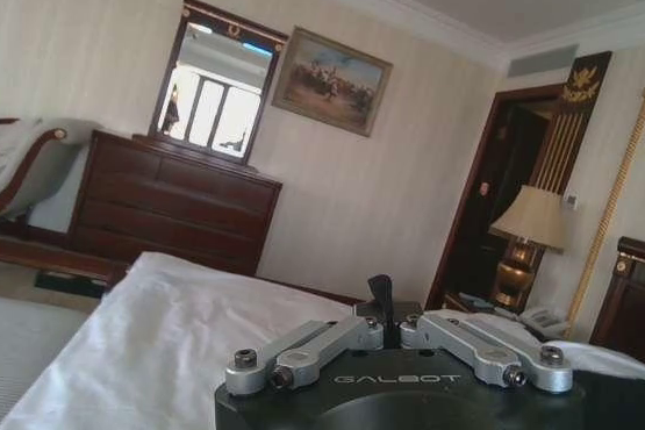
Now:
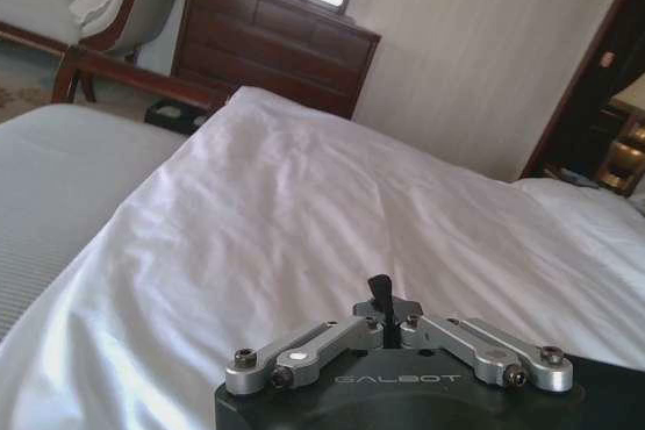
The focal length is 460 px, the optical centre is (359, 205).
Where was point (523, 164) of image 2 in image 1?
[428, 289]
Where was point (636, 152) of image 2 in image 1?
[519, 272]
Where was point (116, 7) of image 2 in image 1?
[10, 173]
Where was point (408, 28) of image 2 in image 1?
[308, 173]
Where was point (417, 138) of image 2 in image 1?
[326, 273]
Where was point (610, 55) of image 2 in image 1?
[486, 185]
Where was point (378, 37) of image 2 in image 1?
[280, 185]
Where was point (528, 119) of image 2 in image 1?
[426, 245]
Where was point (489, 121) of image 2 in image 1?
[392, 250]
